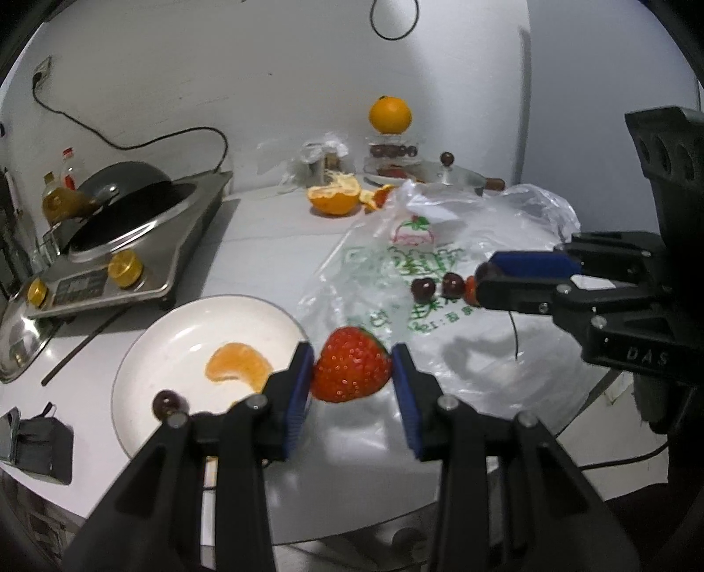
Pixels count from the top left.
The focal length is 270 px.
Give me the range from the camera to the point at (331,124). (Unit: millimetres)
597 mm
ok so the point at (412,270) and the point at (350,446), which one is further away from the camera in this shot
the point at (412,270)
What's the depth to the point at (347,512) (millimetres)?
126 mm
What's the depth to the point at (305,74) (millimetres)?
498 mm
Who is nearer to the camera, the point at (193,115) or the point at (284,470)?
the point at (284,470)
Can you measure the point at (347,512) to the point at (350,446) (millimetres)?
50 mm
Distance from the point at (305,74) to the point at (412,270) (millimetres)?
549 mm
